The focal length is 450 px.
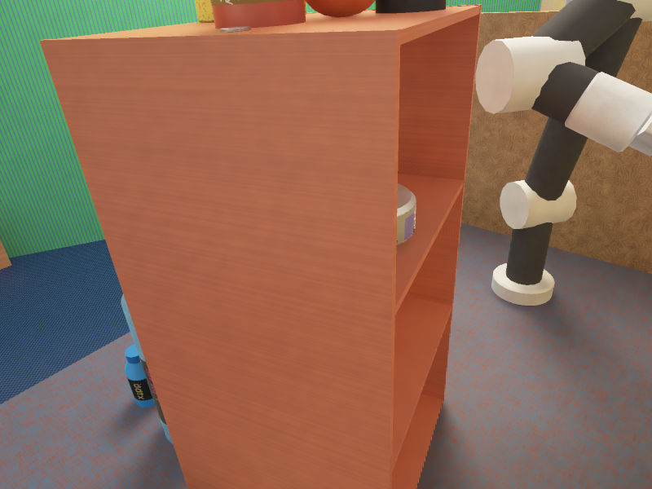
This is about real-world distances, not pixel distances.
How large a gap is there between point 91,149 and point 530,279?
0.778 m

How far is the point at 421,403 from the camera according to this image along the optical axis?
0.673 metres

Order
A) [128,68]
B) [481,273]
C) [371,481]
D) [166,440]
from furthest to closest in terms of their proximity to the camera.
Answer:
[481,273] → [166,440] → [371,481] → [128,68]

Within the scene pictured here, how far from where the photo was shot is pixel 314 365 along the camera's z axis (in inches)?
14.31

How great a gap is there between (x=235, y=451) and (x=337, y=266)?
29.1cm

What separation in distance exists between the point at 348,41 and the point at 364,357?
214 millimetres

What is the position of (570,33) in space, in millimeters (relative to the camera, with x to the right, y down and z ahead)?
(289, -251, 539)

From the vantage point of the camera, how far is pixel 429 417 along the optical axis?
0.650 meters

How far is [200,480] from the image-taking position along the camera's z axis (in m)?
0.554

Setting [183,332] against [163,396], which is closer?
[183,332]

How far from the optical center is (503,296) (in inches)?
34.82

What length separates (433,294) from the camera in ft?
1.958

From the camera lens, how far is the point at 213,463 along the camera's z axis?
0.518 metres

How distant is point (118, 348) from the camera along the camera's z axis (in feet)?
2.727

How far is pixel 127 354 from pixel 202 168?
1.522ft

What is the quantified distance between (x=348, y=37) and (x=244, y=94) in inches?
2.99

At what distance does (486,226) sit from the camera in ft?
3.761

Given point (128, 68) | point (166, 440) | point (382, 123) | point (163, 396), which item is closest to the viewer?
point (382, 123)

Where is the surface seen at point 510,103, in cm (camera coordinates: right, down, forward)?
(22.1, -16.9, 54.3)

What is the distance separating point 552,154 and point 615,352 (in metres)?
0.344

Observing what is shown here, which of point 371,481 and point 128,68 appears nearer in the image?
point 128,68

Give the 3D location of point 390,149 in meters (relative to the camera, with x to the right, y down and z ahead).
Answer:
(0.036, -0.053, 0.251)
